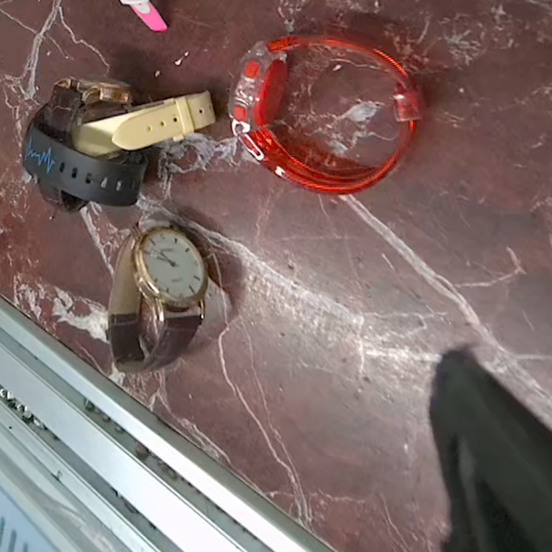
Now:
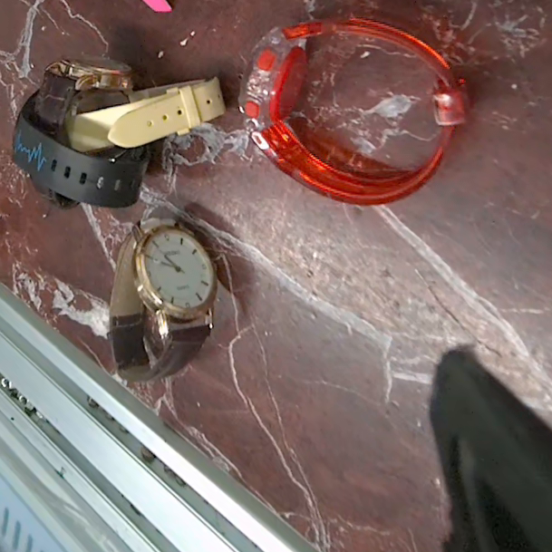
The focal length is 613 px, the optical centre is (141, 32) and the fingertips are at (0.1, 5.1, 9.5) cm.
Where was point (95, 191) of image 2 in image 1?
[99, 191]
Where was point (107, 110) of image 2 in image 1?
[110, 119]
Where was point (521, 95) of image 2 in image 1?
[467, 97]
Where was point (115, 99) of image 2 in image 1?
[116, 111]
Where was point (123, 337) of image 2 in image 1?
[120, 334]
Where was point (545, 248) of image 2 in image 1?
[490, 228]
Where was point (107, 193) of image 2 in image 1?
[110, 193]
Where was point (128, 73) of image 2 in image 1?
[128, 89]
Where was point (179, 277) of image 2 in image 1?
[173, 271]
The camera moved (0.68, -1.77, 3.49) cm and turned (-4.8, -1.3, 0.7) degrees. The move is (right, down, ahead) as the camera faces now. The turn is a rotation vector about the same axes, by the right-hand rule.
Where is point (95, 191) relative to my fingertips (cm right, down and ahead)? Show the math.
Match in image 1: (99, 191)
Lens distortion: small
Without the rotation = (99, 191) rotated by (4.8, 1.3, -0.7) degrees = (115, 137)
Parallax in y = 137 - 191 = -54 px
Pixels from centre = 137 - 32 = 105 px
Depth = (focal length * move down - pixels from centre * move ahead) / parallax = (613 * (-1.77) - 105 * 3.49) / (-54) = (-1085.01 - 366.45) / (-54) = -1451.46 / (-54) = 26.9 cm
Right of the camera ≈ -2.0 cm
Down from the camera ≈ 6.5 cm
Offset = (right, down, depth) - fingertips = (-2.0, 6.5, 26.9) - (0.1, 5.1, 9.5) = (-2.1, 1.4, 17.4) cm
Between the fingers? no
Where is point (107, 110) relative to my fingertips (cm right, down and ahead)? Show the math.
Match in image 1: (110, 119)
Lens distortion: small
Without the rotation = (110, 119) rotated by (4.8, 1.3, -0.7) degrees = (125, 67)
Parallax in y = 67 - 110 = -43 px
Pixels from centre = 67 - 32 = 35 px
Depth = (focal length * move down - pixels from centre * move ahead) / parallax = (613 * (-1.77) - 35 * 3.49) / (-43) = (-1085.01 - 122.15) / (-43) = -1207.16 / (-43) = 28.1 cm
Right of the camera ≈ -1.6 cm
Down from the camera ≈ 3.3 cm
Offset = (right, down, depth) - fingertips = (-1.6, 3.3, 28.1) - (0.1, 5.1, 9.5) = (-1.7, -1.8, 18.6) cm
Between the fingers? no
